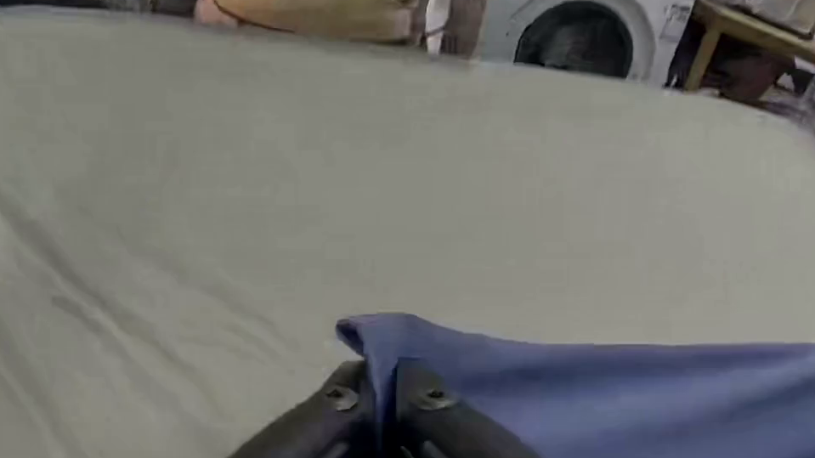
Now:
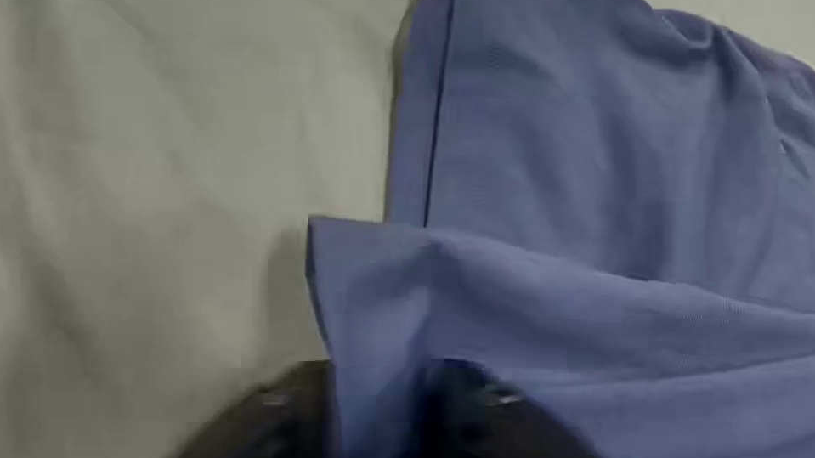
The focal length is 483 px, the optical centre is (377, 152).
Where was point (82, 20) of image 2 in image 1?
[110, 453]
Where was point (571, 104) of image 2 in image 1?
out of view
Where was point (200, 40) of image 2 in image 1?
out of view
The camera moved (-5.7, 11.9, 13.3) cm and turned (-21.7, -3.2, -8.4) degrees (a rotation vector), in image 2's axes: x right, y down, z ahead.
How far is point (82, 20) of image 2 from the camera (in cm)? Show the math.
Same point in image 1: (110, 453)
Lens distortion: too large to triangulate
Depth by eye ≈ 17.1 cm
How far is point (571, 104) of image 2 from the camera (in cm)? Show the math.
Same point in image 1: out of view, so can't triangulate
Depth by eye ≈ 19.0 cm
